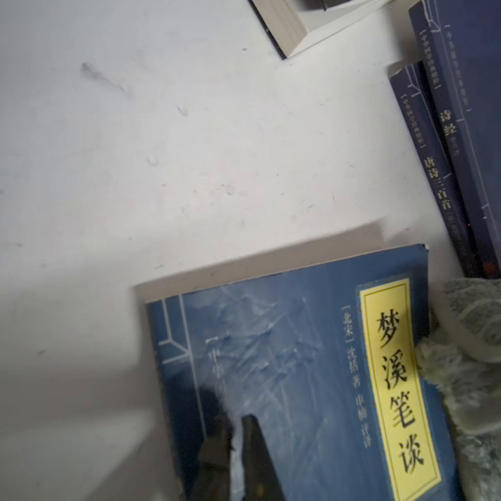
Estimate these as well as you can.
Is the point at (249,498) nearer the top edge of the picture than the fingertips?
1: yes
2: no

2

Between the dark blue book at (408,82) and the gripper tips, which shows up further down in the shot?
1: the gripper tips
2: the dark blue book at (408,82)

1

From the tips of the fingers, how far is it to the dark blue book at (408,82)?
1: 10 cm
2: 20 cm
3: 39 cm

2

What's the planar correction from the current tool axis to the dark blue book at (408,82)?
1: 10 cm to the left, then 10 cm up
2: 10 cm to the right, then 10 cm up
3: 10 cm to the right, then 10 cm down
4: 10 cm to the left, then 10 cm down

2

